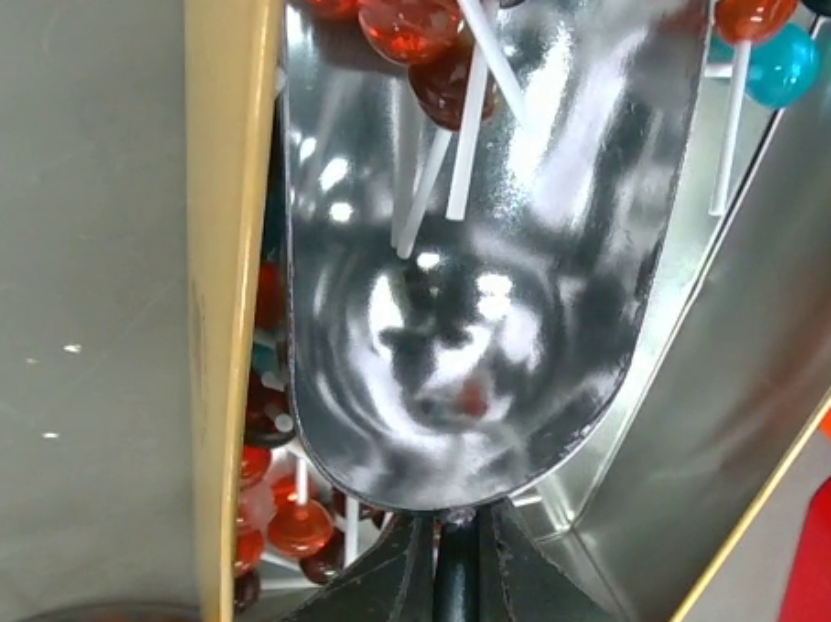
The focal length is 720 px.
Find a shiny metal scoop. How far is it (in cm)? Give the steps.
Pixel: (456, 364)
Edges: (290, 236), (663, 236)
Apparent size = 663 - 290 = 373 px
Actual size ≈ 6.2 cm
Distance = focal length × actual size / apparent size = 720 × 6.2 / 373 = 12.0 cm
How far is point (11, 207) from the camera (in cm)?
10.7
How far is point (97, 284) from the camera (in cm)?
12.1
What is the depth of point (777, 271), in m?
0.158
